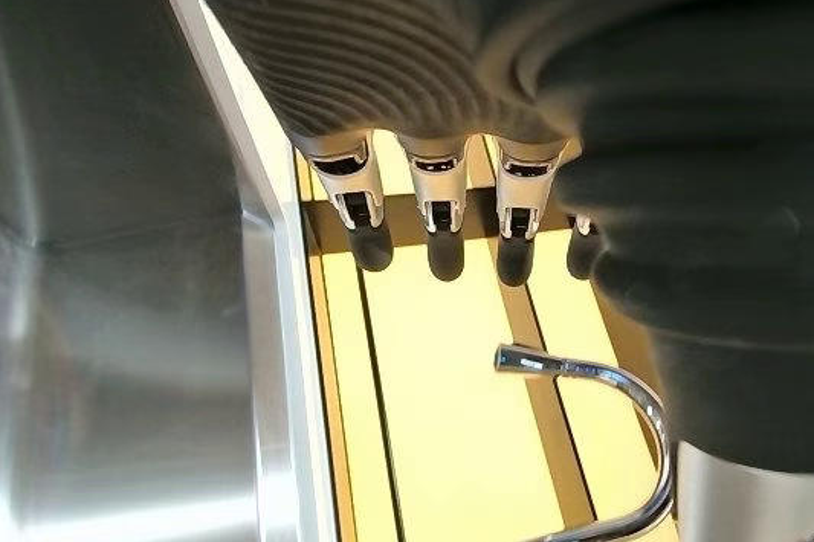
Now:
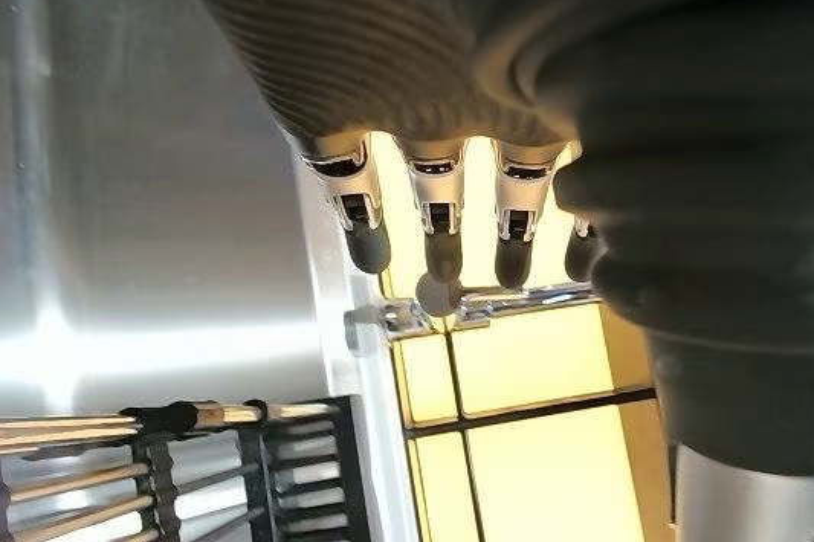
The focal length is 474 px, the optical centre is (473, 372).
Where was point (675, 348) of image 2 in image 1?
on the gripper
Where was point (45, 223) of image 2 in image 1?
[16, 505]
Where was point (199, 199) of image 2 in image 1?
[170, 469]
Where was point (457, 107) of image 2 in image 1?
on the gripper
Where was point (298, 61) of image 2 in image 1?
on the gripper
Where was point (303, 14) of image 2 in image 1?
on the gripper
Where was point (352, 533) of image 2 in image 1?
out of view
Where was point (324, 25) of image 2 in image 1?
on the gripper
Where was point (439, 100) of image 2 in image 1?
on the gripper
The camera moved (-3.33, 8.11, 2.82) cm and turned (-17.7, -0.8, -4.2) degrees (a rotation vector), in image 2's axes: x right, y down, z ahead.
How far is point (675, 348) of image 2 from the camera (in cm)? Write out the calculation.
Same point in image 1: it moves with the camera, so can't triangulate
Depth: about 6.4 cm
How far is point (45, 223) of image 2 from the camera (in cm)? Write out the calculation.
Same point in image 1: (16, 505)
Lens distortion: small
With the camera's turn undone = (16, 505) rotated by (17.7, 0.8, 4.2) degrees = (37, 323)
Shift in y = 323 - 223 = 100 px
Pixels from centre = 323 - 372 = -49 px
Depth = (focal length * move down - pixels from centre * move ahead) / shift = (474 * 8.11 - (-49) * 2.82) / 100 = (3844.14 - (-138.18)) / 100 = 3982.32 / 100 = 39.8 cm
